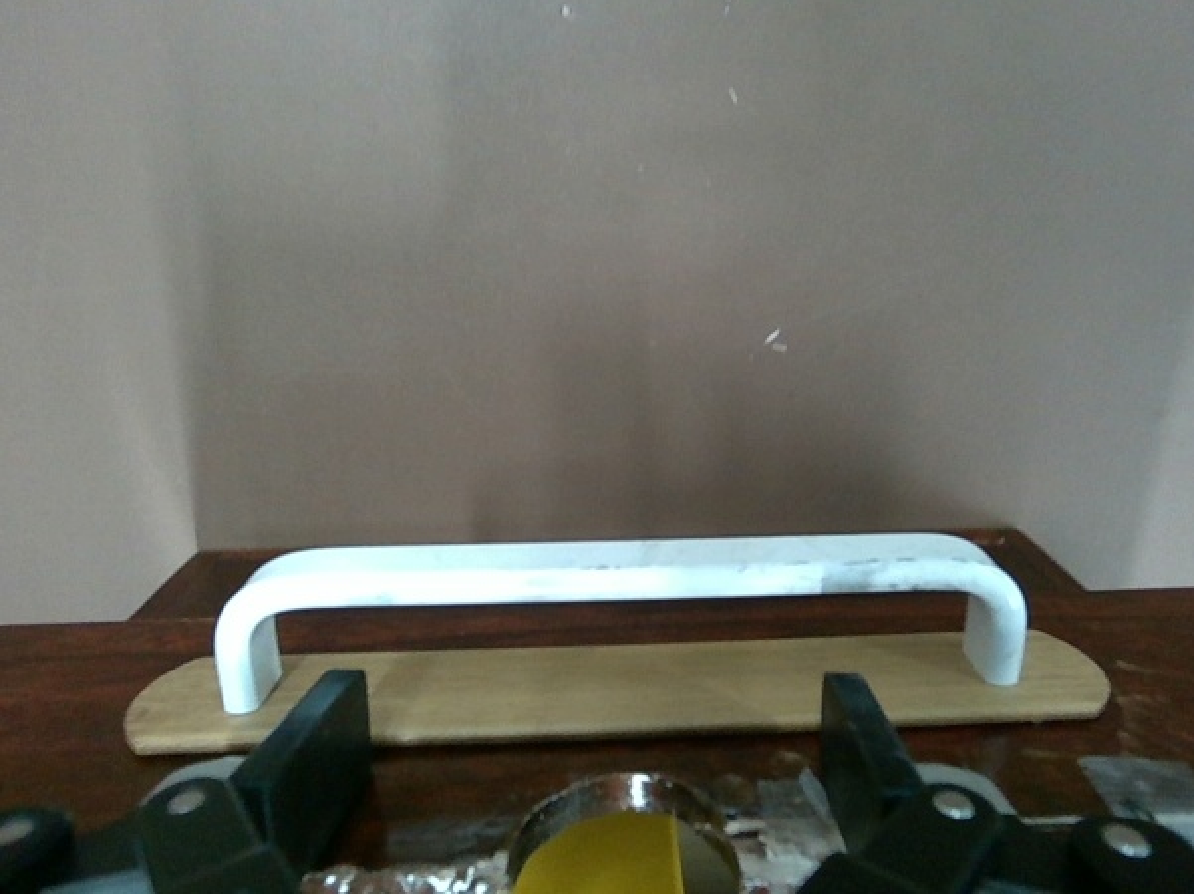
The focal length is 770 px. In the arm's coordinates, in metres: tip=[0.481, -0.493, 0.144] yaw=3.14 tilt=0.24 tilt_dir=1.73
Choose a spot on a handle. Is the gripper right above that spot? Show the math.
Handle: at (616, 573)
Spot straight below the gripper: (593, 716)
Gap right in the image ≈ 0.006 m
Gap up in the image ≈ 0.028 m
Image right, in the arm's axes = (cos(yaw), sin(yaw)) = (cos(3.14), sin(3.14)) = (-1.000, 0.002)
Image up, in the arm's axes = (-sin(yaw), cos(yaw)) = (-0.002, -1.000)
Move = gap right × image right + gap up × image up = 0.006 × (-1.000, 0.002) + 0.028 × (-0.002, -1.000) = (-0.006, -0.028) m
New position = tip + move = (0.481, -0.493) + (-0.006, -0.028) = (0.475, -0.521) m
Distance to move = √((-0.006)² + (-0.028)²) = 0.029 m
Lined up (within 0.02 m)? 0.029 ≥ 0.02, so no
